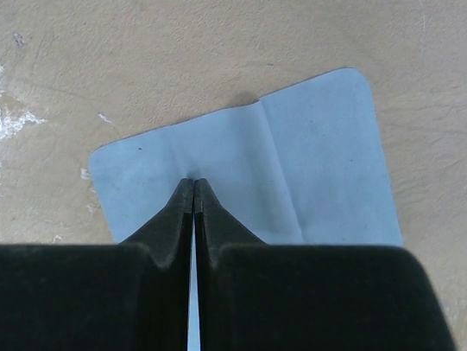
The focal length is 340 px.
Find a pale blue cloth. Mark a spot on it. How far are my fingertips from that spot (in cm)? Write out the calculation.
Where the fingertips would meet: at (193, 186), depth: about 15.0 cm
Pale blue cloth: at (291, 162), depth: about 15.7 cm
Forward = object depth - fingertip depth = 15.7 - 15.0 = 0.7 cm
Right of the fingertips: about 4.5 cm
Down from the fingertips: about -1.0 cm
Distance = sqrt(forward^2 + right^2 + down^2) = sqrt(0.7^2 + 4.5^2 + (-1.0)^2) = 4.7 cm
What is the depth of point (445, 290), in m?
0.186
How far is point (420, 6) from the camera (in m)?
0.150
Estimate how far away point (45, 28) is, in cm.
13.1
